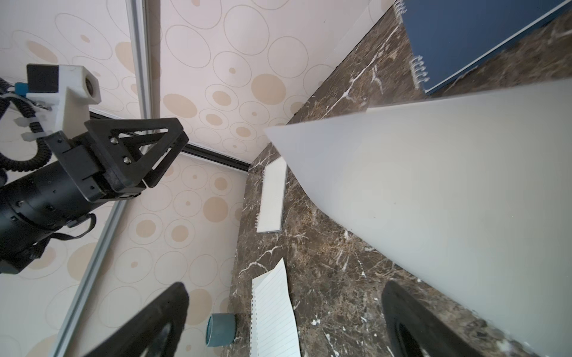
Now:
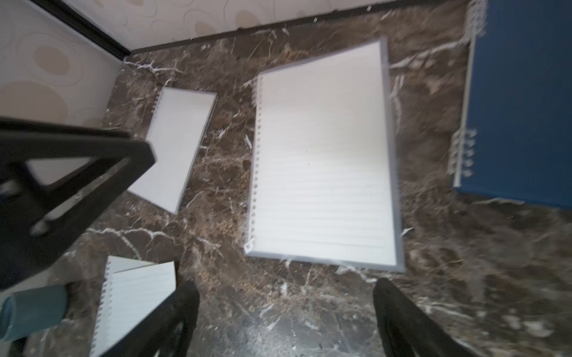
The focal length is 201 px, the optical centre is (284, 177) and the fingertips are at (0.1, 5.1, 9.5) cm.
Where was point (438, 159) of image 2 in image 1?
[411, 87]
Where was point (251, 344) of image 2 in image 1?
[336, 288]
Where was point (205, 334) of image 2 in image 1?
[308, 299]
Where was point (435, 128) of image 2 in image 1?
[403, 73]
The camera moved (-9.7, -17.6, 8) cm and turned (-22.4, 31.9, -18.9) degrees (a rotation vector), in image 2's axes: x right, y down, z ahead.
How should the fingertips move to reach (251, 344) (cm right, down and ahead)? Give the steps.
Same point in image 1: (336, 288)
Lens distortion: small
With the camera's turn undone = (336, 288) rotated by (22.4, -31.9, 18.9) degrees = (198, 194)
Disparity in y = 194 - 344 = -150 px
Pixels from centre = 194 - 177 = 17 px
Depth = (focal length × move down - pixels from centre × move ahead) / disparity = (201 × (-17.6) - 17 × 8) / (-150) = (-3537.6 - 136) / (-150) = -3673.6 / (-150) = 24.5 cm
Right of the camera ≈ -4.0 cm
Down from the camera ≈ 19.2 cm
Offset = (right, down, depth) - fingertips = (-4.0, 19.2, 24.5) - (0.1, 5.1, 9.5) = (-4.1, 14.1, 15.0) cm
Between the fingers? no
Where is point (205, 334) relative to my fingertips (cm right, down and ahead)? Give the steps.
Same point in image 1: (308, 299)
Lens distortion: small
With the camera's turn undone = (308, 299) rotated by (22.4, -31.9, 18.9) degrees = (166, 199)
Disparity in y = 199 - 334 = -135 px
Pixels from centre = 199 - 177 = 22 px
Depth = (focal length × move down - pixels from centre × move ahead) / disparity = (201 × (-17.6) - 22 × 8) / (-135) = (-3537.6 - 176) / (-135) = -3713.6 / (-135) = 27.5 cm
Right of the camera ≈ -10.9 cm
Down from the camera ≈ 20.2 cm
Offset = (right, down, depth) - fingertips = (-10.9, 20.2, 27.5) - (0.1, 5.1, 9.5) = (-11.0, 15.1, 18.0) cm
Between the fingers? no
